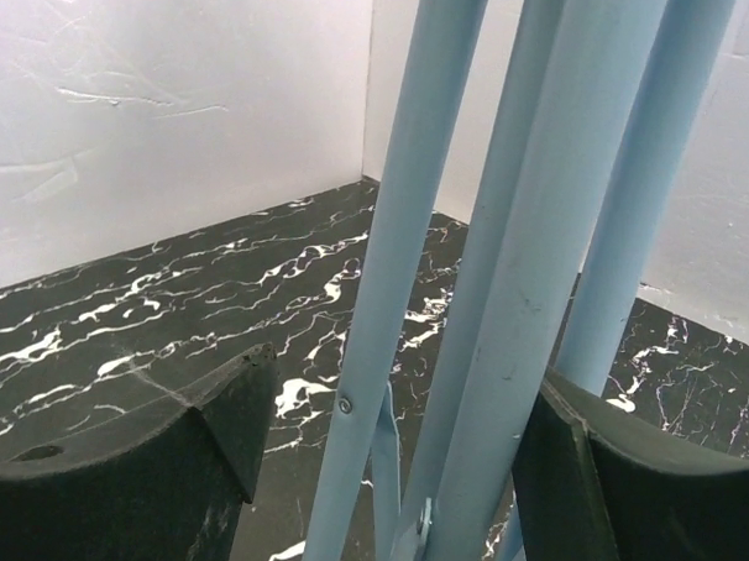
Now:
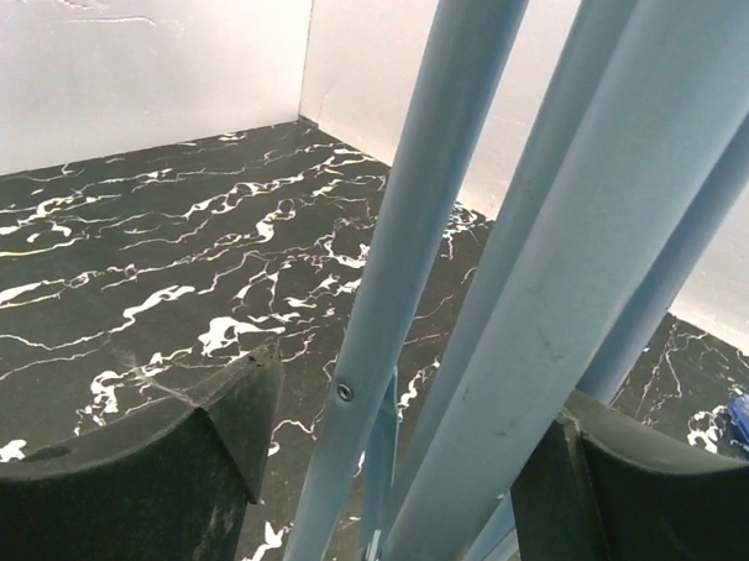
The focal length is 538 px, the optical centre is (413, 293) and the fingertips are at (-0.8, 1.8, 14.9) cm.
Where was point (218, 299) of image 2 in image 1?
[290, 361]
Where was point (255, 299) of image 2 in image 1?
[324, 359]
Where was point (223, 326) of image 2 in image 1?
[295, 388]
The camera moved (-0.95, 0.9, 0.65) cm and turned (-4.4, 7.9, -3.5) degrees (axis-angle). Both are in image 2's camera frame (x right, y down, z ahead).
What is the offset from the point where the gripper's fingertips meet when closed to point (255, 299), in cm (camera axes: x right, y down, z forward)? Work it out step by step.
Same point in image 1: (324, 359)
Lens distortion: small
With the camera's turn undone = (324, 359) rotated by (4.4, -7.9, 3.5) degrees = (244, 311)
Disparity in y = 311 - 299 = 12 px
Pixels from centre = 311 - 293 = 18 px
Depth = (focal length * move down - pixels from centre * move ahead) / disparity = (538 * 0.9 - 18 * 0.65) / 12 = (484.2 - 11.7) / 12 = 472.5 / 12 = 39.4 cm
Right of the camera = (x - centre x) * depth / focal length = (255 - 413) * 39.4 / 538 = -11.6 cm
Down from the camera = (y - centre y) * depth / focal length = (299 - 293) * 39.4 / 538 = 0.4 cm
From the fingertips = (right, down, depth) - fingertips = (-11.6, 0.4, 39.4) - (-0.8, 1.8, 14.9) = (-10.8, -1.4, 24.5) cm
Between the fingers? no
